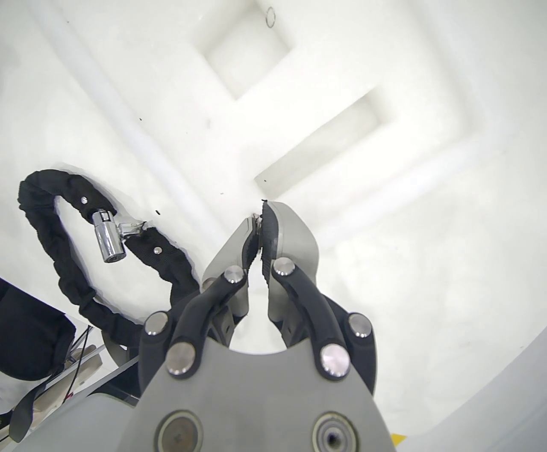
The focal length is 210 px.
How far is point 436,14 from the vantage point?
10.1 cm

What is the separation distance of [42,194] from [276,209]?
26.4 cm

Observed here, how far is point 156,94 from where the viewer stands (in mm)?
170

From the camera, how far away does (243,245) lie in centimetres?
10.3

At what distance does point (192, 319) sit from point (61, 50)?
0.894 ft

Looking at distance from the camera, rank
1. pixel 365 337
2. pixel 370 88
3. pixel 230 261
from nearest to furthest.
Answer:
pixel 365 337 < pixel 230 261 < pixel 370 88

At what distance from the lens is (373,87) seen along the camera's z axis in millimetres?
119

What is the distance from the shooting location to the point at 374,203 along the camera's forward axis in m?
0.166

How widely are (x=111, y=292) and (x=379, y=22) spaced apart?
365 millimetres

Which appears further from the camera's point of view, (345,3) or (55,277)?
(55,277)

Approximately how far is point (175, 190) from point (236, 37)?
13.3 cm

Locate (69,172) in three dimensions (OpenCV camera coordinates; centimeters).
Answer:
(-20.7, -5.1, 20.6)

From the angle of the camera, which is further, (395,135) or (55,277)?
(55,277)

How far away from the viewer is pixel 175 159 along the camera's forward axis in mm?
186

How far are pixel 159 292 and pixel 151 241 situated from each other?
0.250ft

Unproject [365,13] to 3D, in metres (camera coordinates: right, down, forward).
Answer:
(0.059, -0.120, 0.107)

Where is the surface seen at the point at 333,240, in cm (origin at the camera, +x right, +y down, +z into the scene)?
(6.3, 1.9, 18.9)

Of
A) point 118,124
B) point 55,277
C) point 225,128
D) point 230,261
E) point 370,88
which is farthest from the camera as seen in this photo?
point 55,277

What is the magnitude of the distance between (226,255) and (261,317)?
163 millimetres

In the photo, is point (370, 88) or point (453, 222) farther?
point (453, 222)

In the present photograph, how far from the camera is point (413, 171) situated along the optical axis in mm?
148

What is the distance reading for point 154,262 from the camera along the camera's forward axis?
20.5 cm

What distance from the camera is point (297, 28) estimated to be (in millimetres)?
116
